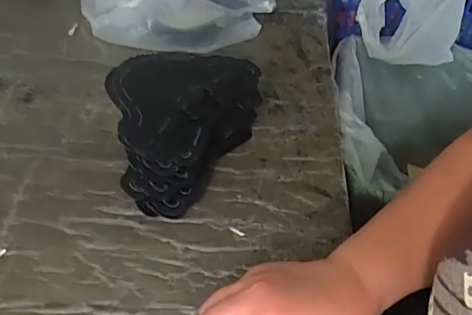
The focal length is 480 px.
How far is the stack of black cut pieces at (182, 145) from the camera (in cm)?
46.9
